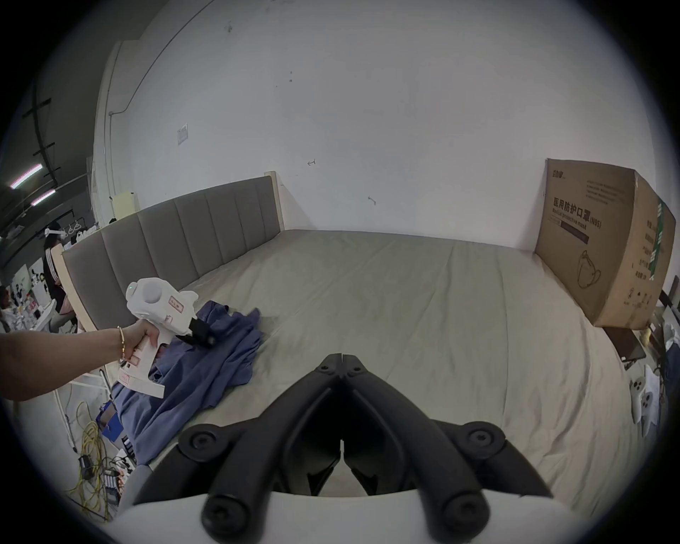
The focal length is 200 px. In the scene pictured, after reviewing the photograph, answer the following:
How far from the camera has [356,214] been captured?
106.1 centimetres

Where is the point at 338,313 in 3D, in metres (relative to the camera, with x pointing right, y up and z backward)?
(-0.004, -0.099, -0.483)

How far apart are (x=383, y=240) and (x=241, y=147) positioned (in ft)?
3.753

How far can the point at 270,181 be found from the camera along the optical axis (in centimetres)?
108.1

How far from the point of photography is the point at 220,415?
9.75 inches

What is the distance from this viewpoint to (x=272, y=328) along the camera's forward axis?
0.445 metres

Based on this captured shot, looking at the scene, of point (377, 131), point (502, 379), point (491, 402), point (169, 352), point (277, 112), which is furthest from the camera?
point (277, 112)

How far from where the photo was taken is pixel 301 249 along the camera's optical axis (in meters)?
0.897

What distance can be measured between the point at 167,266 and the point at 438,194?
1213 mm

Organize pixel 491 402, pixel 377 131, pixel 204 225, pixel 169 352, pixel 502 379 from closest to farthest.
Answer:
pixel 491 402, pixel 502 379, pixel 169 352, pixel 204 225, pixel 377 131

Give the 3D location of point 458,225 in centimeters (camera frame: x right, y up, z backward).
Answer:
(58.5, 23.5, -86.9)

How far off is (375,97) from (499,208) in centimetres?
80.1

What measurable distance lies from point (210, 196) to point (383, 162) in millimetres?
818

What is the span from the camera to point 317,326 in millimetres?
447

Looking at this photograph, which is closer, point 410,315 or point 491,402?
point 491,402

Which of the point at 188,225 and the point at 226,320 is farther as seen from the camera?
the point at 188,225

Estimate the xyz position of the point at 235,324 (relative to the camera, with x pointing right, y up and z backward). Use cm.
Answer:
(-24.6, -12.2, -42.6)

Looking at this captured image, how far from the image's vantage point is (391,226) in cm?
101.7

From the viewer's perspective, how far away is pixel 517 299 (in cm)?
43.7

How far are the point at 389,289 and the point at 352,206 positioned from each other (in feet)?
2.098

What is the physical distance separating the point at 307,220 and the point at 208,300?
0.782 m

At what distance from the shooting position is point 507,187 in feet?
2.232

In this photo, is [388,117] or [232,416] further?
[388,117]
